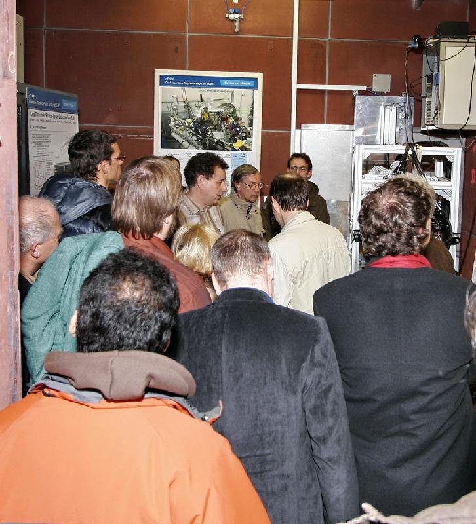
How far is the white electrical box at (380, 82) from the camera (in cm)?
651.2
